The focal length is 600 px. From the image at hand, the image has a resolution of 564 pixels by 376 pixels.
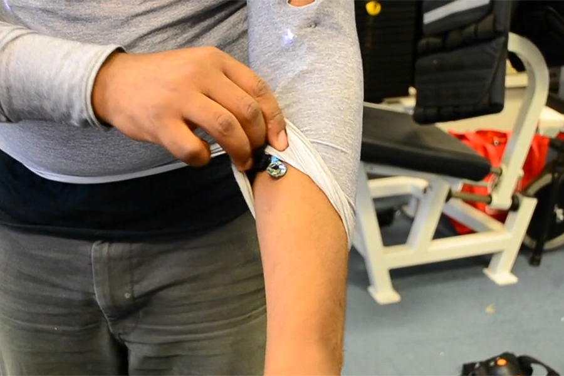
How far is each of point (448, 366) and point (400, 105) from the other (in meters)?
1.12

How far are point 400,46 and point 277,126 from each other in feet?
6.08

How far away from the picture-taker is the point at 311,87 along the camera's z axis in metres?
0.45

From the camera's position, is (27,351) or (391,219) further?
(391,219)

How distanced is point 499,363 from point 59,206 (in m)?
1.09

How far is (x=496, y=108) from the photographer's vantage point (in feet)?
4.68

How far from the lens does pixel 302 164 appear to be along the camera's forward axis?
0.44 metres

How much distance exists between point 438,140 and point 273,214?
1.34m

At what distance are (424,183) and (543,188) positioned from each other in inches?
14.8

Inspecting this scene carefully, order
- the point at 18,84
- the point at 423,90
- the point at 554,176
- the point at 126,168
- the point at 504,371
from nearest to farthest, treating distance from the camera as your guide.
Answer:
the point at 18,84
the point at 126,168
the point at 504,371
the point at 423,90
the point at 554,176

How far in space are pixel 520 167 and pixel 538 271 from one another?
1.26 feet

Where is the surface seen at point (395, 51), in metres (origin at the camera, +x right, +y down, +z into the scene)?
(0.41, -0.49, 2.18)

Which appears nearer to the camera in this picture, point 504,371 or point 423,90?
point 504,371

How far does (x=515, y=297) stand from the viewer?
1.79m

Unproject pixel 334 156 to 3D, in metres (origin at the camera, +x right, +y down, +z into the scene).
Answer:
(0.04, -0.02, 0.44)

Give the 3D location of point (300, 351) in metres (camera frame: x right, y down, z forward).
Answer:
(0.01, 0.10, 0.38)

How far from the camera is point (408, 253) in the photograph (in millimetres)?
1800

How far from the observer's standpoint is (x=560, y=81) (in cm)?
269

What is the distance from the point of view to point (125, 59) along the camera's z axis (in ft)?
1.34

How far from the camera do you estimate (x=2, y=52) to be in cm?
42

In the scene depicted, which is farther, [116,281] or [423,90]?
[423,90]

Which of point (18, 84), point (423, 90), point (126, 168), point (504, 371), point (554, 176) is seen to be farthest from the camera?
point (554, 176)

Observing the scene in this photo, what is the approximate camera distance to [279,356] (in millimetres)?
389
